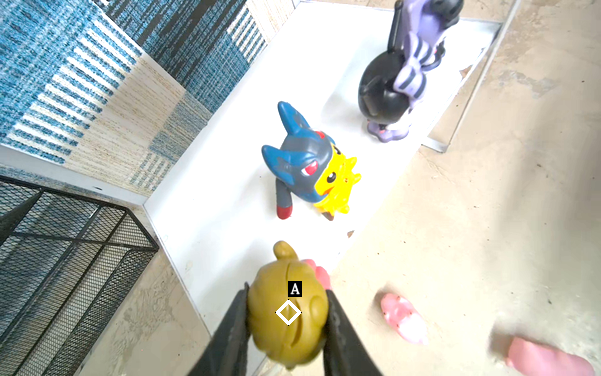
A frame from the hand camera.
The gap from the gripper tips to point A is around 19 mm.
